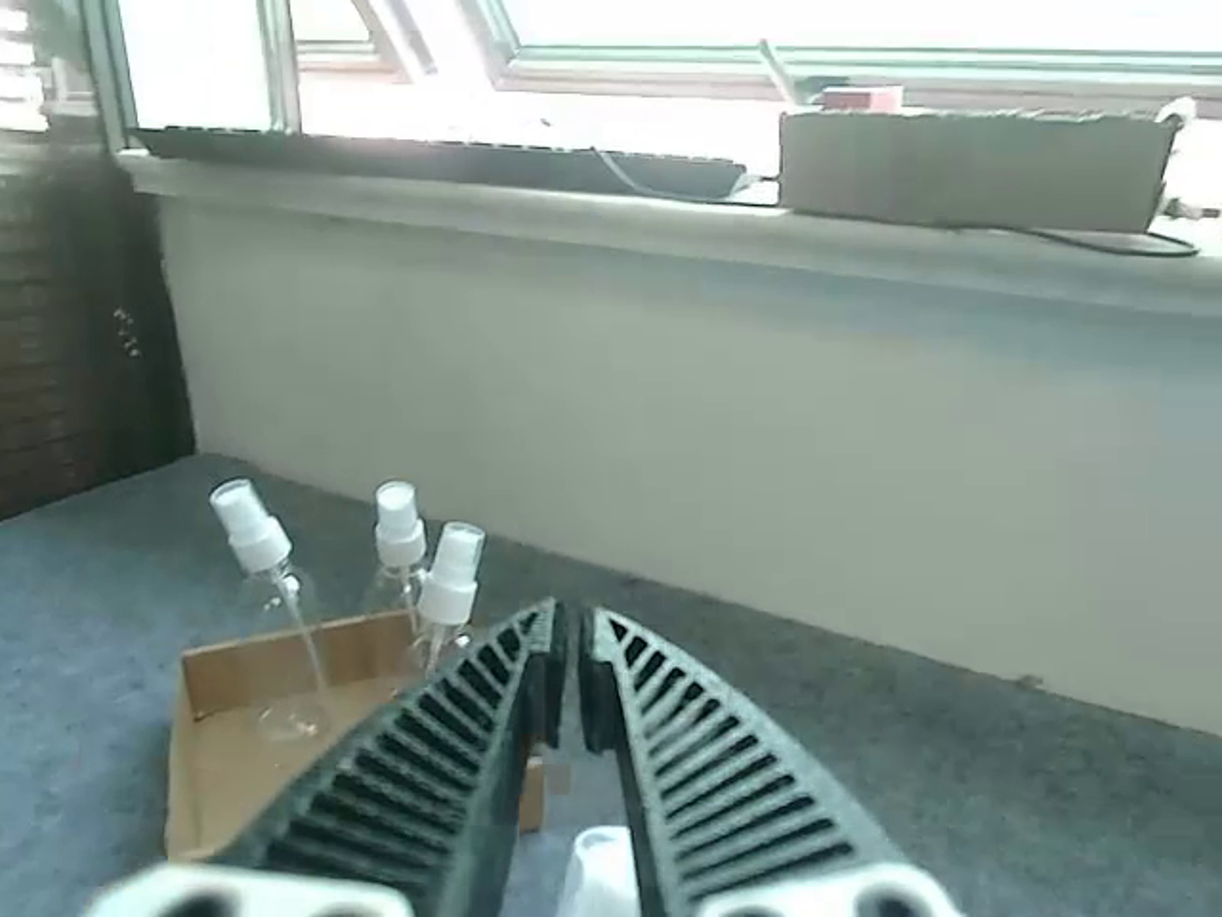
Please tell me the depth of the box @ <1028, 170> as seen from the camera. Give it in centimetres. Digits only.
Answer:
39.1
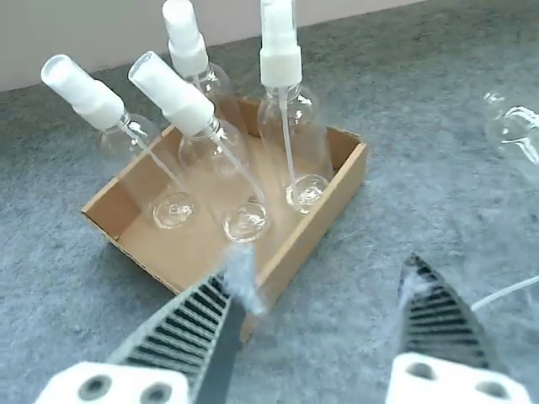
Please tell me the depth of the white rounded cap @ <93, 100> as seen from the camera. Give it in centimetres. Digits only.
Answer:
20.6
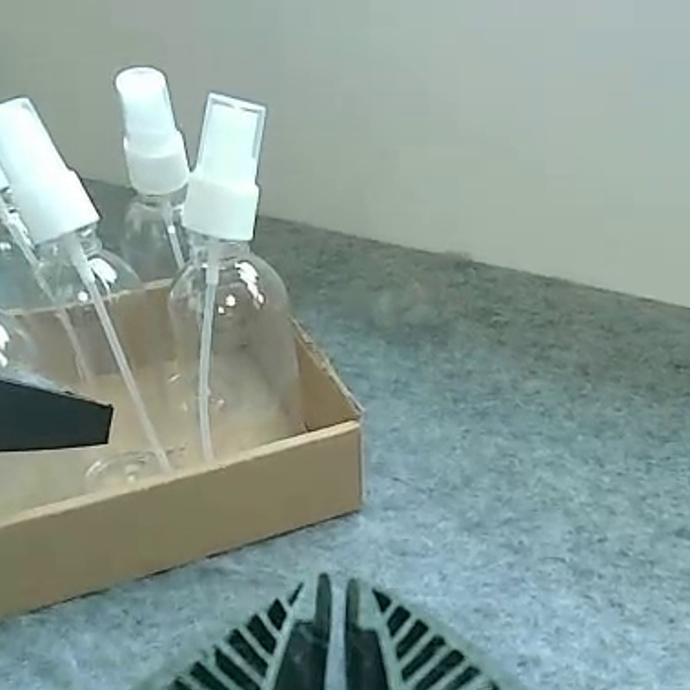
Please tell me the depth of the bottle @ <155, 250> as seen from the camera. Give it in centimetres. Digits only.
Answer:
32.6
